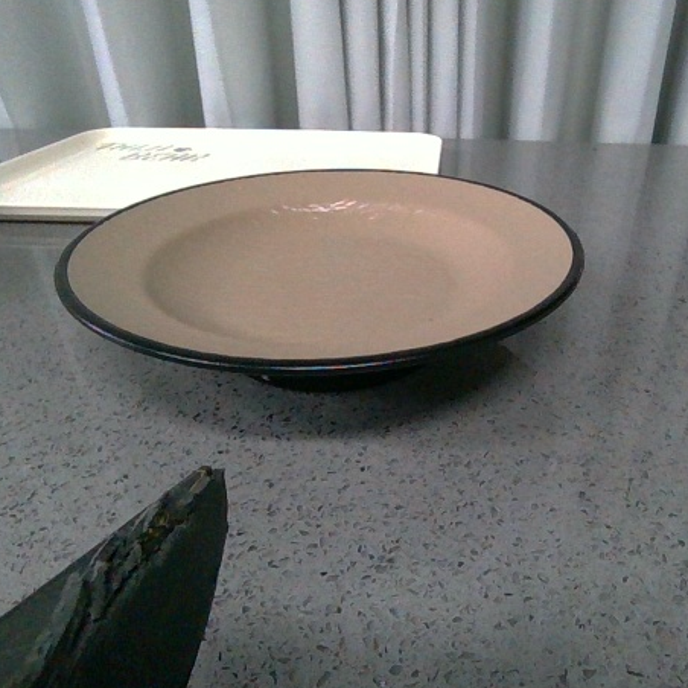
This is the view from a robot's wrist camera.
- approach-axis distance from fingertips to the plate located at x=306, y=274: 212 millimeters
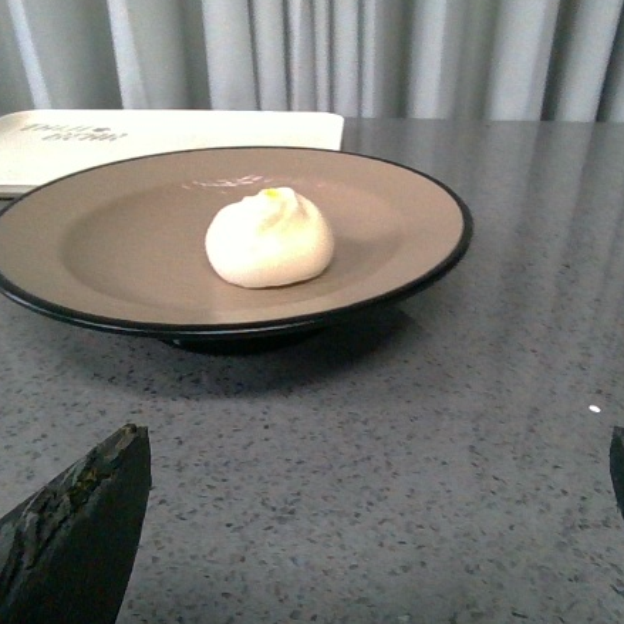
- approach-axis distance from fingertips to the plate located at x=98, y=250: 179 millimeters
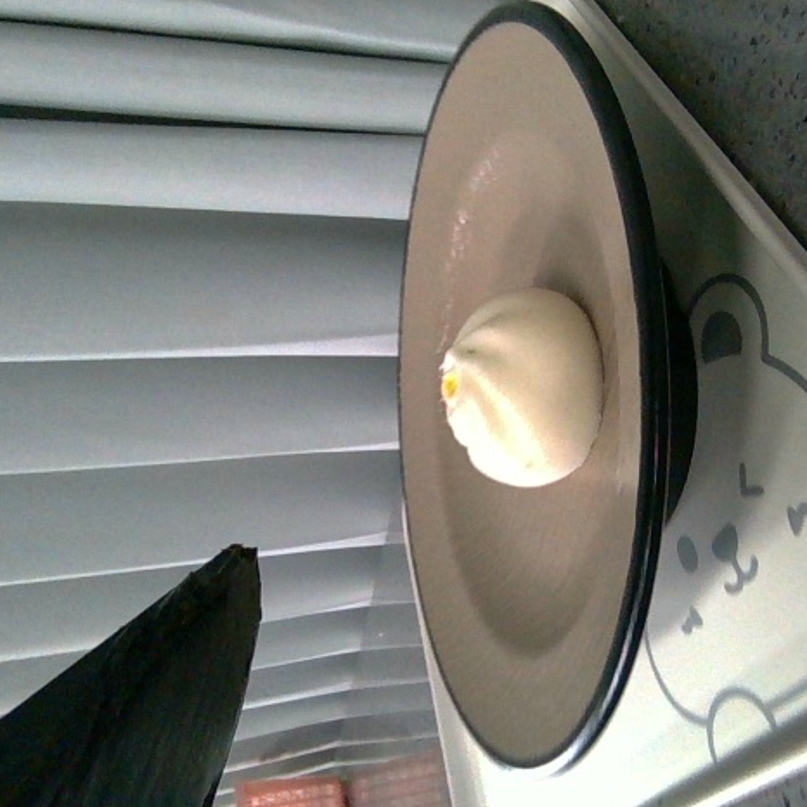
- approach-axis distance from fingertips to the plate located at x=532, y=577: 97 millimeters
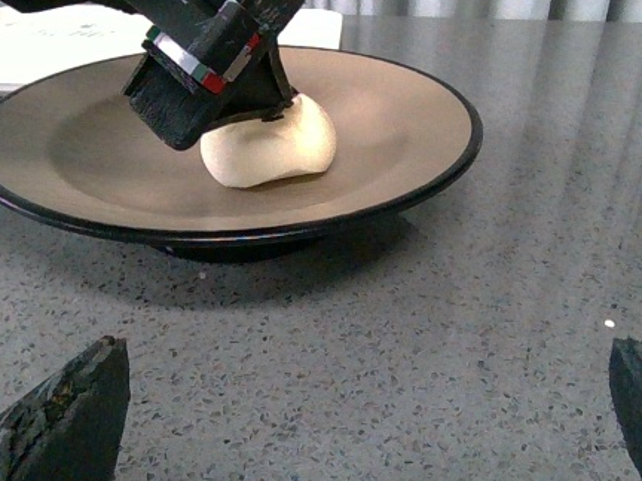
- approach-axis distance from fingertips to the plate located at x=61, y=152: 166 millimeters
